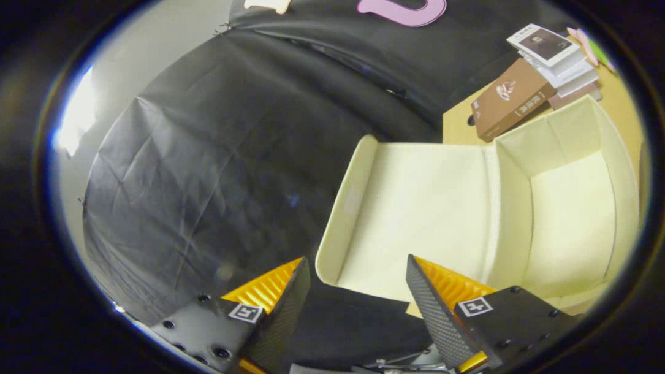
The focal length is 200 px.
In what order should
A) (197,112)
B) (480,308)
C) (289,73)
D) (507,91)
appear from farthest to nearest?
(289,73) > (197,112) > (507,91) > (480,308)

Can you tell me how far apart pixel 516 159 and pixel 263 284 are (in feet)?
1.226

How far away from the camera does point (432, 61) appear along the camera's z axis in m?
0.569

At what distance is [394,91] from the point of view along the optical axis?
2.470ft

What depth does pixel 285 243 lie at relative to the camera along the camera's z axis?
0.489 m

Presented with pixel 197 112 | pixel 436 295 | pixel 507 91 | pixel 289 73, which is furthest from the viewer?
pixel 289 73

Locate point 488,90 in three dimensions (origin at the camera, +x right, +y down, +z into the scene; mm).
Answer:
(448, -331, 389)

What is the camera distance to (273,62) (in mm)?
623

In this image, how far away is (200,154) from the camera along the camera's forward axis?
50.0cm

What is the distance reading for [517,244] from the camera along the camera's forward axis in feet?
0.568

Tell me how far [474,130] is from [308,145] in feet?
1.702

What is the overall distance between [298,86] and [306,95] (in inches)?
2.09

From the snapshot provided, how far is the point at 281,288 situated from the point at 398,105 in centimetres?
82.9

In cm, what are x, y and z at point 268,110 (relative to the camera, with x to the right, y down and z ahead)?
(-21.5, -28.0, 58.3)

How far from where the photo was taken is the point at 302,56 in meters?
0.657

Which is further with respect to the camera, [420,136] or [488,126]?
[420,136]

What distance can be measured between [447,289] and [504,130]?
497 millimetres

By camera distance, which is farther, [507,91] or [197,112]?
[197,112]

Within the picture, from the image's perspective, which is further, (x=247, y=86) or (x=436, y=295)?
(x=247, y=86)

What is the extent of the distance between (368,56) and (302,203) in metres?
0.717

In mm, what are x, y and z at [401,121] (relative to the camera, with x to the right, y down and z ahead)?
(266, -298, 723)

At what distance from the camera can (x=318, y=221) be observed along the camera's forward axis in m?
0.527

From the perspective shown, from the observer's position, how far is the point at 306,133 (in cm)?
59.8
